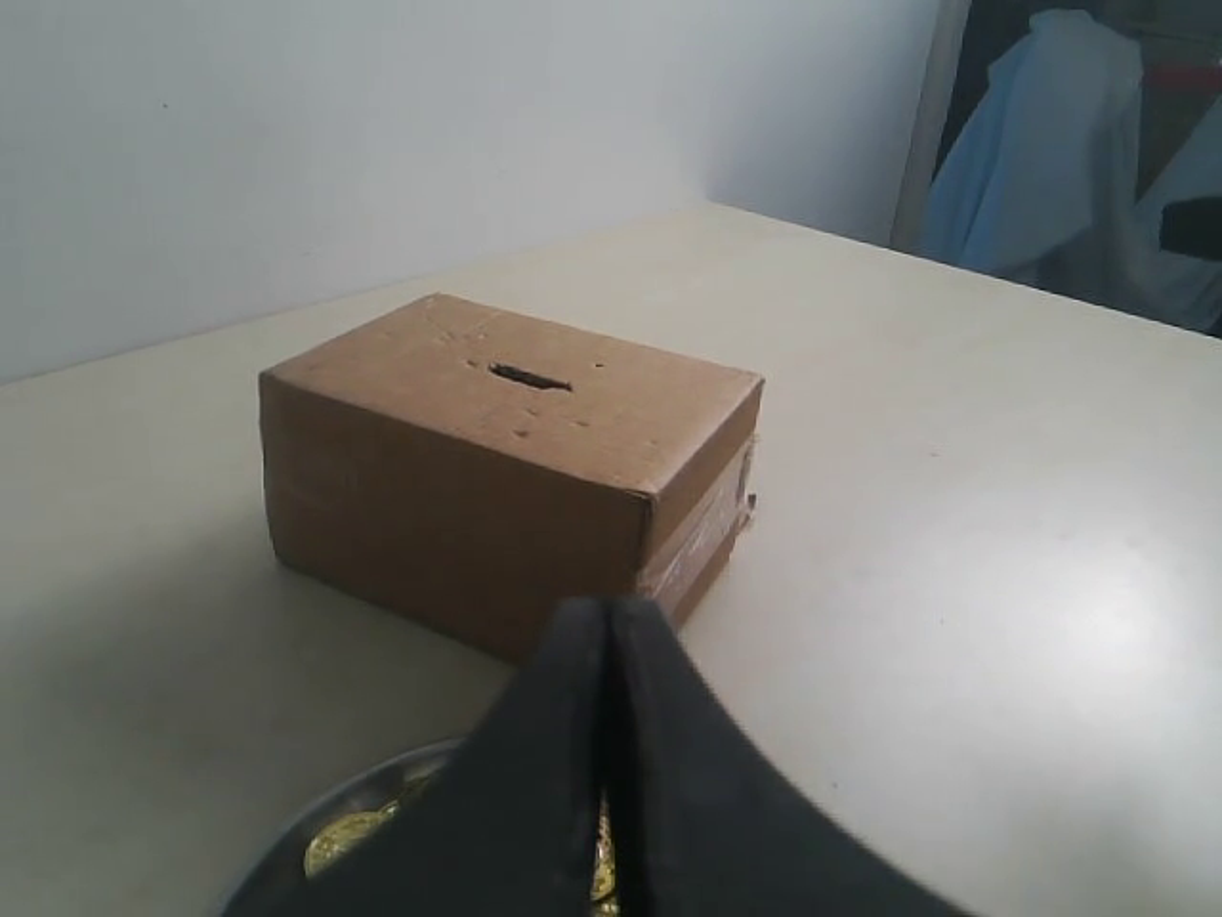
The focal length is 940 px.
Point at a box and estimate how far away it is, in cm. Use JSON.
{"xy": [478, 467], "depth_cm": 37.3}
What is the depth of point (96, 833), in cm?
32.6
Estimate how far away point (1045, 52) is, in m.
1.754
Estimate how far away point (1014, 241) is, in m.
1.896
